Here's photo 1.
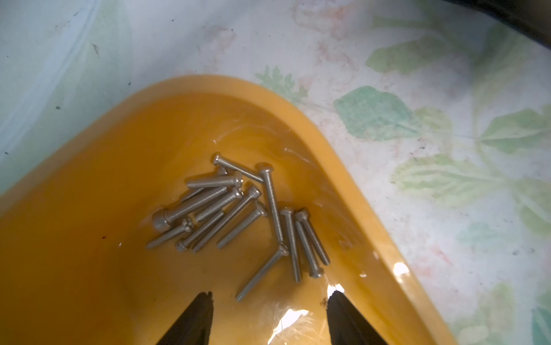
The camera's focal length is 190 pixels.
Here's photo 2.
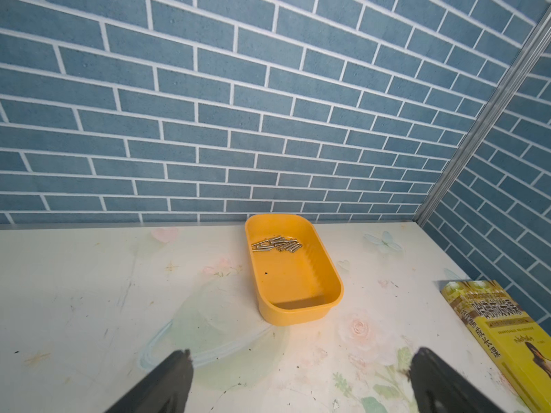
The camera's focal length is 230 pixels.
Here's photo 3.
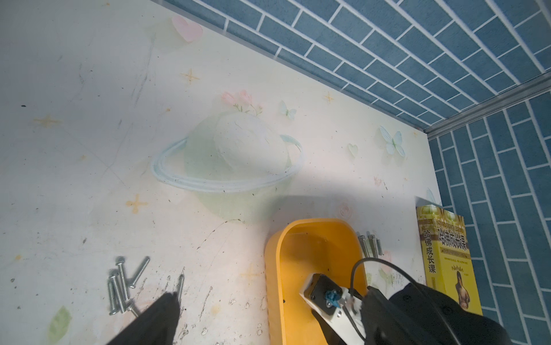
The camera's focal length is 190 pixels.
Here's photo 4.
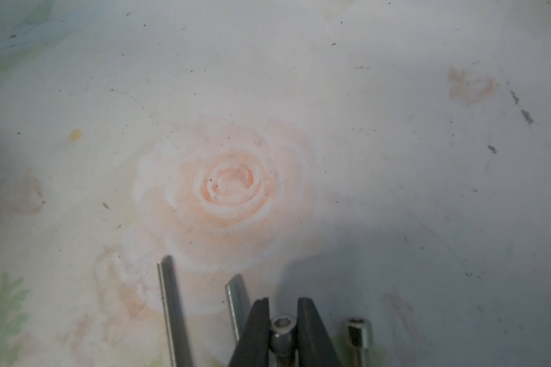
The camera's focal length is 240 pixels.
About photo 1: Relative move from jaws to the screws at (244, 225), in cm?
Left: 1.6 centimeters, up: 1.2 centimeters, forward: 3.5 centimeters.
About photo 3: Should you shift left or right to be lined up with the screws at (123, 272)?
Left.
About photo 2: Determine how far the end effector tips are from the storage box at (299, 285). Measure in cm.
~41.0 centimeters.
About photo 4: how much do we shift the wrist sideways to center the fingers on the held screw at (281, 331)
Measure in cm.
Right: 0.1 centimeters.
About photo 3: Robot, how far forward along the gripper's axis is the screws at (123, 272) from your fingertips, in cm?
~10.1 centimeters.
